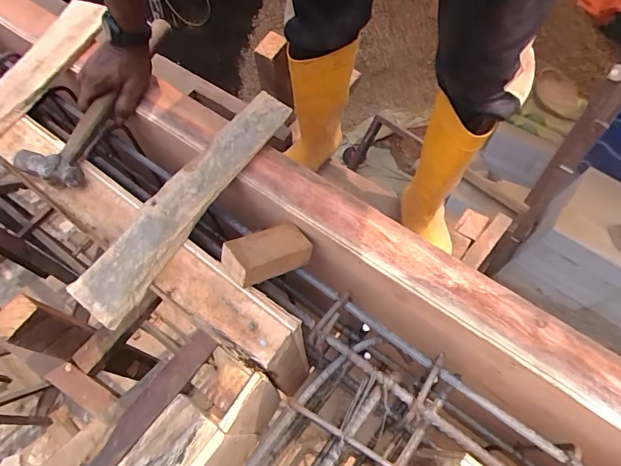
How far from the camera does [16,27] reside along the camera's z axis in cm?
68.1

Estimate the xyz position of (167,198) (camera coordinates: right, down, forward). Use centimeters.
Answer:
(-17.8, -4.3, 51.7)

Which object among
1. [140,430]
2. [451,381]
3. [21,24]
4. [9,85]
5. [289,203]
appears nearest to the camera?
[140,430]

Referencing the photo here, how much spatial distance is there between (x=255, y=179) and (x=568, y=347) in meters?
0.403

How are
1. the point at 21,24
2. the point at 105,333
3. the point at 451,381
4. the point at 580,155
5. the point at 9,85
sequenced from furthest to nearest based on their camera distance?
the point at 580,155
the point at 105,333
the point at 21,24
the point at 9,85
the point at 451,381

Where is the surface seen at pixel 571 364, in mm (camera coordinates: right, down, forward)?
(268, 135, 438)

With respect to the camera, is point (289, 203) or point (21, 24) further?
point (21, 24)

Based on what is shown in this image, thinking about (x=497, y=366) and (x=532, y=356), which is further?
(x=497, y=366)

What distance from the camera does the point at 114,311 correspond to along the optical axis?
45.8cm

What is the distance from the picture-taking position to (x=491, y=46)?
0.553m

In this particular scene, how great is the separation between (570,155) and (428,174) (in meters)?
1.627

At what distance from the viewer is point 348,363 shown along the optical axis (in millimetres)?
483

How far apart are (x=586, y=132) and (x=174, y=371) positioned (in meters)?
2.176

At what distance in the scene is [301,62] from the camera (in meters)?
0.737

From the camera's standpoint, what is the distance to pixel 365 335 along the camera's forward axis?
0.662 meters

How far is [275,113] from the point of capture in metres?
0.572

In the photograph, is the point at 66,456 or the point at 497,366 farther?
the point at 66,456

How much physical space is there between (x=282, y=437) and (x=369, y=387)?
0.344 metres

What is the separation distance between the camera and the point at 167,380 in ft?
1.404

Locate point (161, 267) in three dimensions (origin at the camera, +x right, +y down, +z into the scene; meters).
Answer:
(-0.176, 0.040, 0.490)

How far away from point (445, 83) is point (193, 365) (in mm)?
539

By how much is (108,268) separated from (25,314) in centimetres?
33.6

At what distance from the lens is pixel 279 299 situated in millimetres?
512
